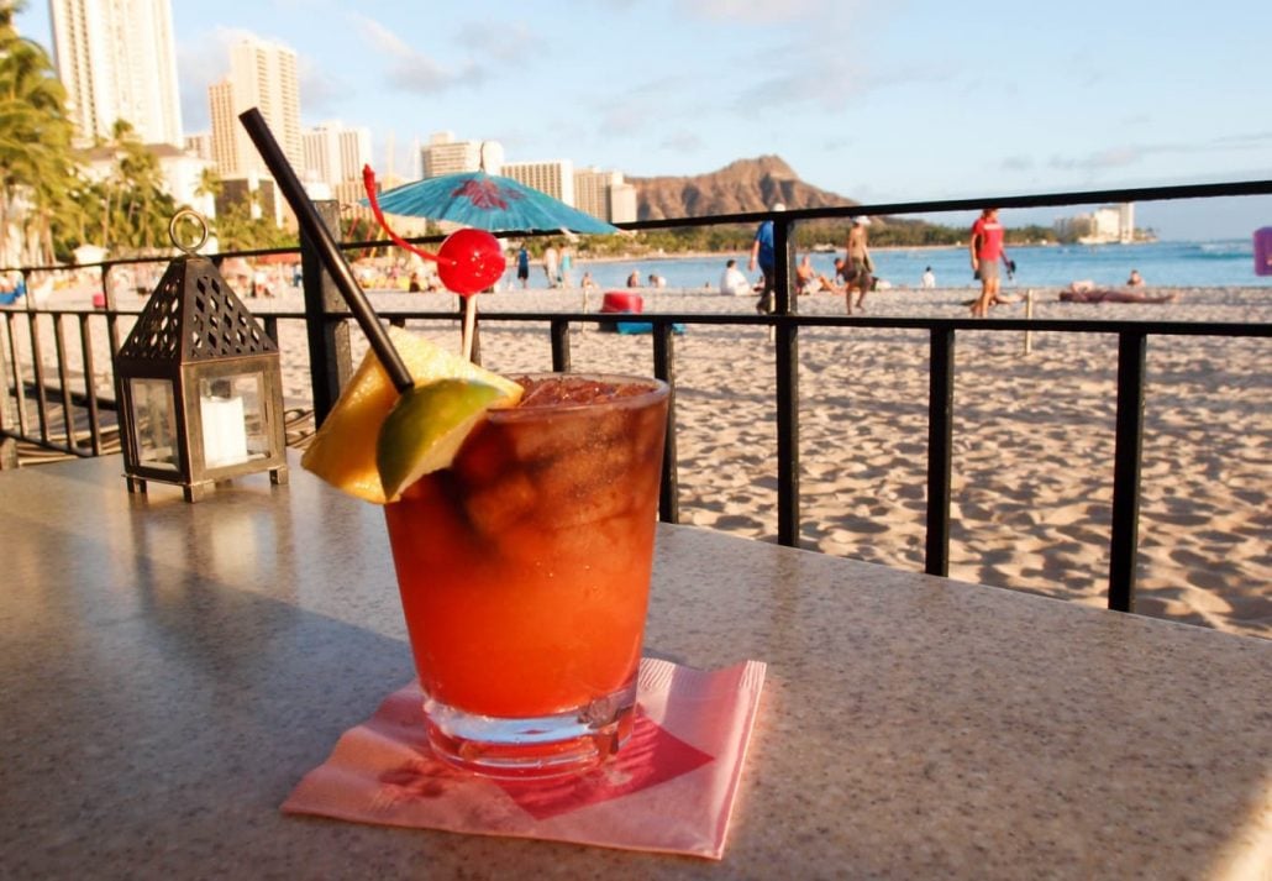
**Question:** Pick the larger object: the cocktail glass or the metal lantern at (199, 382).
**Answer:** The metal lantern.

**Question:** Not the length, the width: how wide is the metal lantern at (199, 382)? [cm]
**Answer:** 9.1cm.

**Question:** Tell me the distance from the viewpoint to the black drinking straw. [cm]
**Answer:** 38.1cm.

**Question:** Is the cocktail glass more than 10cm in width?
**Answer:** No.

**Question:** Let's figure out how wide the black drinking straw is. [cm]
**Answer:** 0.5cm.

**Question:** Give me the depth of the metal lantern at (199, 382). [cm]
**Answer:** 81.8cm.

